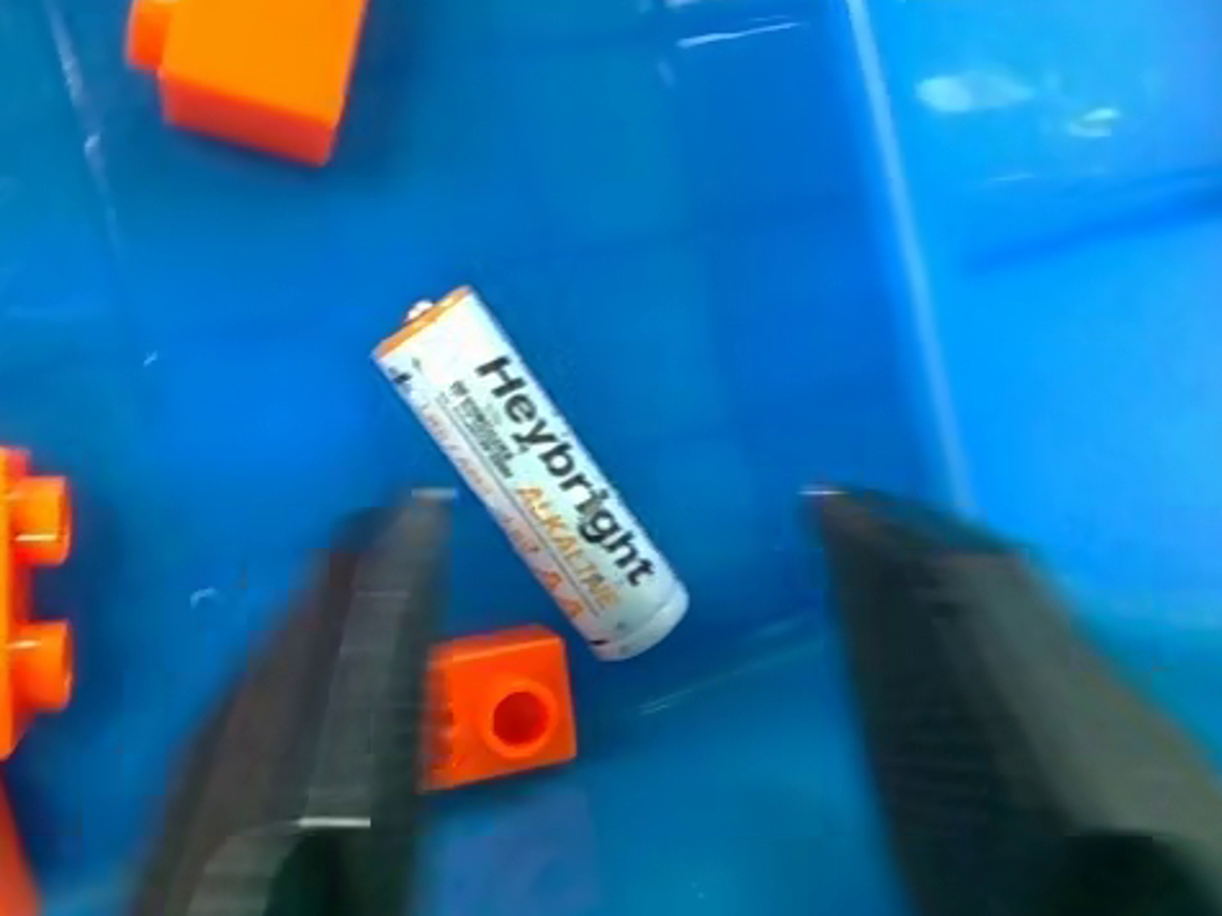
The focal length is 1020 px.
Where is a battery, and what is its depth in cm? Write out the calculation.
Pixel: (456, 369)
Opposite edges: (414, 313), (660, 640)
Span in pixels = sqrt((660 - 414)^2 + (640 - 313)^2) = 409 px
Physical span: about 5.3 cm
Depth = focal length * physical span / span in pixels = 1020 * 5.3 / 409 = 13.2 cm
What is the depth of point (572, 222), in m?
0.140
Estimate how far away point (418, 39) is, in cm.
13.3
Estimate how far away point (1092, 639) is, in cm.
6.9
